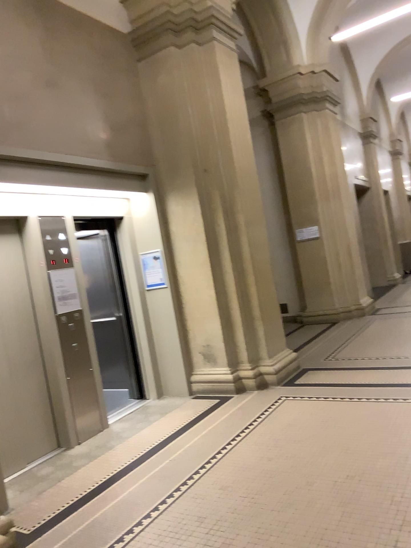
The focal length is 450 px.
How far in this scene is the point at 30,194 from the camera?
4129 mm

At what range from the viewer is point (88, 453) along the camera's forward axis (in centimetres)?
398

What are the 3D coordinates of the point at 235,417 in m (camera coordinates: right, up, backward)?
(0.29, -1.39, -4.22)

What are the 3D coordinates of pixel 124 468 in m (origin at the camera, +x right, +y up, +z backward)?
(-0.62, -1.54, -3.50)

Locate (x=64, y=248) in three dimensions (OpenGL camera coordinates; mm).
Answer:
(-1379, 194, -4469)

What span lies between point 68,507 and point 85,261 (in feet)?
7.94

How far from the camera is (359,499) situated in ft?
8.43

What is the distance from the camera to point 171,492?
3000 millimetres

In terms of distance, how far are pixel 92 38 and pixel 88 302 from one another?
272 centimetres

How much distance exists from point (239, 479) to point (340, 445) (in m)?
0.80

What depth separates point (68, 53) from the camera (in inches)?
172

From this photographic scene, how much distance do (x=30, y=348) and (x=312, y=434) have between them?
2.59 m

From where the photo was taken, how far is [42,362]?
4.27 metres

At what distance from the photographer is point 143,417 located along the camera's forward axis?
4664mm

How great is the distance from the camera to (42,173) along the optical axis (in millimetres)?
4004

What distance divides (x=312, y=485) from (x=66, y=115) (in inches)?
144

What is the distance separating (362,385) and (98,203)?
329 centimetres

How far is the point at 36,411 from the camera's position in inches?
163
